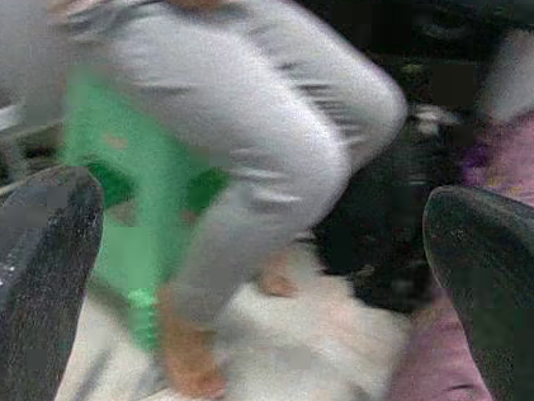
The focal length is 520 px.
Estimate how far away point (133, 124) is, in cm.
89.5
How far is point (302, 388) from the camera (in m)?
0.983
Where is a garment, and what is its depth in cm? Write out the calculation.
Location: (250, 80)
Opposite edges: (103, 4), (312, 223)
Span in pixels = √((312 - 103)² + (223 - 4)²) = 303 px
Real span ≈ 43.9 cm
Depth = focal length · real span / span in pixels = 520 · 43.9 / 303 = 75.3 cm
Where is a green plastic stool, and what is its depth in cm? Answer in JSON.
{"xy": [157, 185], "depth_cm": 89.2}
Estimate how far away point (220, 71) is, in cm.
72.2
